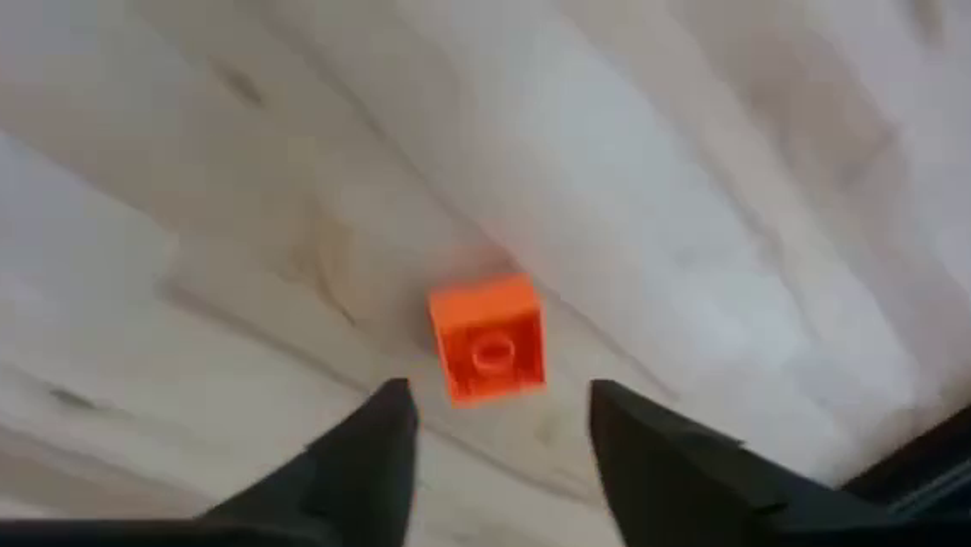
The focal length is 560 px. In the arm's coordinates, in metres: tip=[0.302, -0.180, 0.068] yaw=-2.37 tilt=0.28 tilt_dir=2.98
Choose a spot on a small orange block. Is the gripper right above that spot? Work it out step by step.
Small orange block: at (488, 339)
Going straight down, the gripper lands at: (455, 235)
Gap right in the image ≈ 0.007 m
Gap up in the image ≈ -0.027 m
Image right, in the arm's axes = (cos(yaw), sin(yaw)) = (cos(-2.37), sin(-2.37)) = (-0.717, -0.697)
Image up, in the arm's axes = (-sin(yaw), cos(yaw)) = (0.697, -0.717)
Move = gap right × image right + gap up × image up = 0.007 × (-0.717, -0.697) + (-0.027) × (0.697, -0.717) = (-0.024, 0.014) m
Target = tip + move = (0.302, -0.180) + (-0.024, 0.014) = (0.278, -0.166) m
Distance to move = √((-0.024)² + 0.014²) = 0.028 m
Lined up (within 0.02 m)? 0.028 ≥ 0.02, so no
